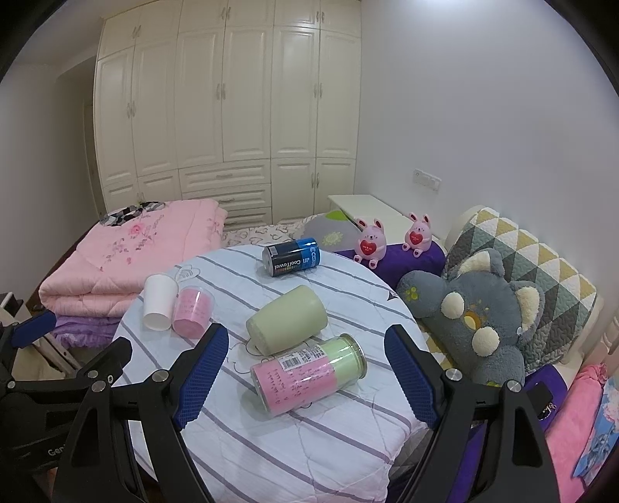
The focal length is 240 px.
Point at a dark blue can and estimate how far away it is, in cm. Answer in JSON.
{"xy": [291, 257], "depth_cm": 48.0}
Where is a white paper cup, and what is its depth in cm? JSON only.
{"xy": [158, 302], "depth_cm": 33.9}
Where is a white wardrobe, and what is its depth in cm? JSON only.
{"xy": [228, 116], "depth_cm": 155.8}
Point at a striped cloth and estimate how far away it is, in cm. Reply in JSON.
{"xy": [271, 437], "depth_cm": 22.3}
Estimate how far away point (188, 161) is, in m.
1.649
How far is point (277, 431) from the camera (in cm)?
23.2
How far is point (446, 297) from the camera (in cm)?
71.4
